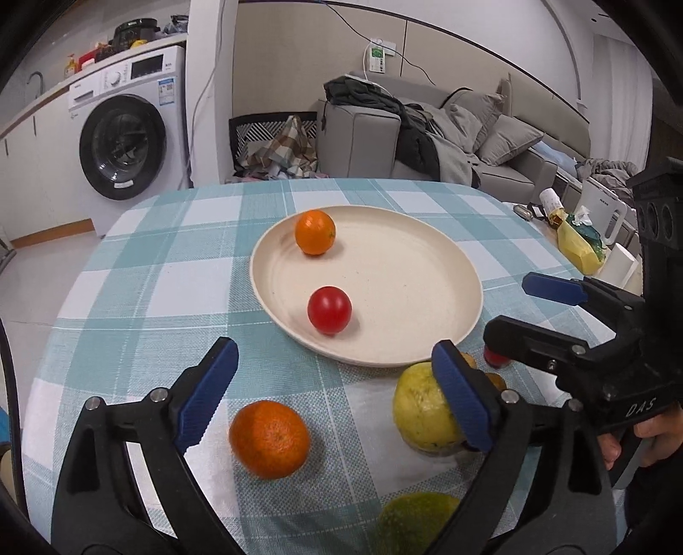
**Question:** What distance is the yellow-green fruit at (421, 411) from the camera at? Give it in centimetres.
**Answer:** It's about 10.6 cm away.

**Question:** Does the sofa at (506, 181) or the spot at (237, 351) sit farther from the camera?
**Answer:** Looks like the sofa at (506, 181).

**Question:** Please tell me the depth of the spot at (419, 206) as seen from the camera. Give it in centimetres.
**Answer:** Somewhere near 37.8 cm.

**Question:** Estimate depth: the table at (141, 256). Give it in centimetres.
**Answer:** Depth: 23.4 cm.

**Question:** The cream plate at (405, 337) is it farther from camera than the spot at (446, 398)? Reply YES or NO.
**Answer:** YES

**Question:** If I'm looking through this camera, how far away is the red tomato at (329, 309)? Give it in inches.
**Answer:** Looks like 6.6 in.

